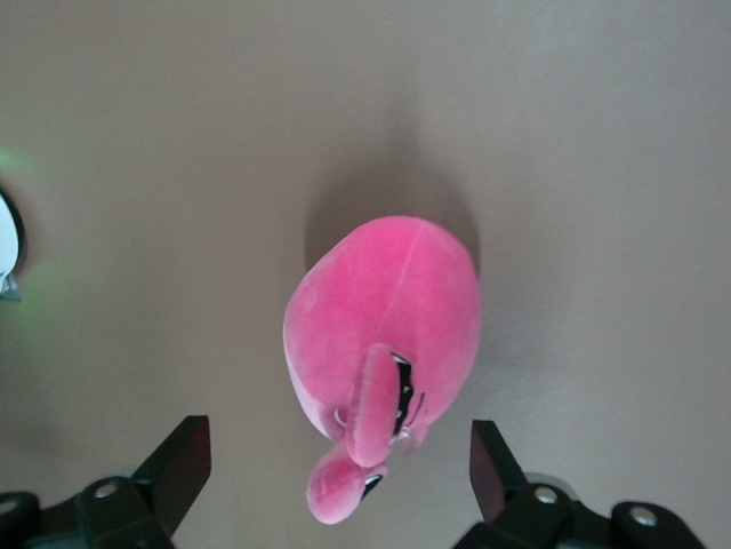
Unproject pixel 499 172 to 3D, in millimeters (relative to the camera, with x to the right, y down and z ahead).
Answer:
(99, -81, 333)

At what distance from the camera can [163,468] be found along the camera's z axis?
11.9 cm

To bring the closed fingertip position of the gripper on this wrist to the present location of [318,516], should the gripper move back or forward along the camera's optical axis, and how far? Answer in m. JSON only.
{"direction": "forward", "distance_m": 0.104}

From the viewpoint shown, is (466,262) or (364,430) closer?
(364,430)

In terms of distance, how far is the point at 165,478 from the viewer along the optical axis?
0.392ft

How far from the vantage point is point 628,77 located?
28.8 centimetres

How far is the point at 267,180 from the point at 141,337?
26.5 cm

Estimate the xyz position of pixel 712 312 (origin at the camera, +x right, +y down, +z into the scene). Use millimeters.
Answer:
(250, 24, 319)

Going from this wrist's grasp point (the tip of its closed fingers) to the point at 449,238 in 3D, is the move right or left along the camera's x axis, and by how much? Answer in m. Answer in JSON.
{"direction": "right", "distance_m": 0.068}

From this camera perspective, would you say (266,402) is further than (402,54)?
Yes

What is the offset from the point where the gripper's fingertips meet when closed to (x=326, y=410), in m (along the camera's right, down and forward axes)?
(-0.018, 0.024, 0.128)

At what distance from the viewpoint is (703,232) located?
30.4cm

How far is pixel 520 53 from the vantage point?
30.3 cm

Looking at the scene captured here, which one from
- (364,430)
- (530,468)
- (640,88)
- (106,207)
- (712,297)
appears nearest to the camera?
(364,430)

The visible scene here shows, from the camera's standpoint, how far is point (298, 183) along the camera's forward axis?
0.387 meters

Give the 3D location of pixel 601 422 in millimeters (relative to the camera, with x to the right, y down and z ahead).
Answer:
(198, 122, 374)

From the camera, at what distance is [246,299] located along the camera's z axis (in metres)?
0.448

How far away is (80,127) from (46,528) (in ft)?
1.491

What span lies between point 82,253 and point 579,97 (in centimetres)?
51.9

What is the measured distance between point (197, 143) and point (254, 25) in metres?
0.115

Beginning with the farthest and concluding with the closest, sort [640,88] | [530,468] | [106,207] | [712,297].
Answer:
[106,207] → [530,468] → [712,297] → [640,88]

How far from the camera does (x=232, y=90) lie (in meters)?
0.378

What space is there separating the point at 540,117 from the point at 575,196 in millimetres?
62

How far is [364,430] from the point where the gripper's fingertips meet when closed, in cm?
6.1

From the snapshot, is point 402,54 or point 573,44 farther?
point 402,54

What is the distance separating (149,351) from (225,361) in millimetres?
106

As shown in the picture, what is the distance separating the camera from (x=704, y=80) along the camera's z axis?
27.7 cm
